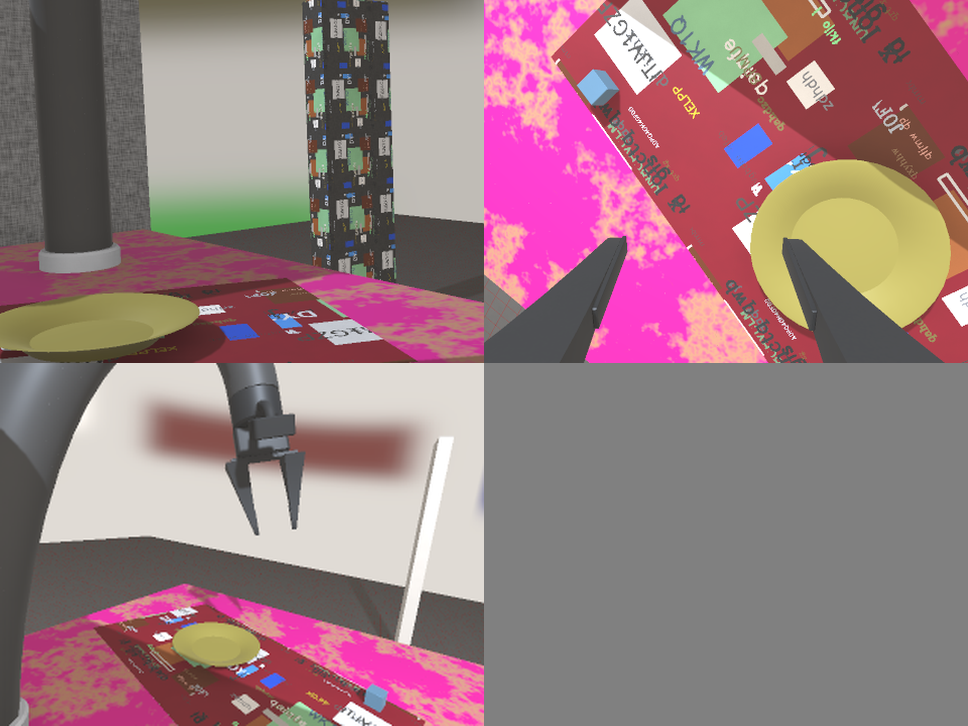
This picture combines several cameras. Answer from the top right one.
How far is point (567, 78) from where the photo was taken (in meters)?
0.370

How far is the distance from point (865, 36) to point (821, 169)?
0.353 feet

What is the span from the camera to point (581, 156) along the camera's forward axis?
382 mm

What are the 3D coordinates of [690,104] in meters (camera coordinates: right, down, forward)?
(-0.032, -0.069, 0.349)

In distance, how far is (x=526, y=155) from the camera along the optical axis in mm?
396

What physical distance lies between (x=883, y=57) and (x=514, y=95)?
34.5 centimetres

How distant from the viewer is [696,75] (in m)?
0.343

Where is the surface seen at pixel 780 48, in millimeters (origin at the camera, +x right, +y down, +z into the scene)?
(45, -109, 324)

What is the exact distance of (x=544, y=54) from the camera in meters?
0.370

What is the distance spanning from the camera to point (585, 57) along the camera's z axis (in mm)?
362

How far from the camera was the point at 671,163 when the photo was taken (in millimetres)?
363

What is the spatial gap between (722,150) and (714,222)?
2.66 inches

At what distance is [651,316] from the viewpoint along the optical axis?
399 millimetres

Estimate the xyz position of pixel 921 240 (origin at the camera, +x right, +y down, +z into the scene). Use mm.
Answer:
(153, 46, 318)

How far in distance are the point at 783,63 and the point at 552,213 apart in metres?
0.275

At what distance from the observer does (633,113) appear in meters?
0.362
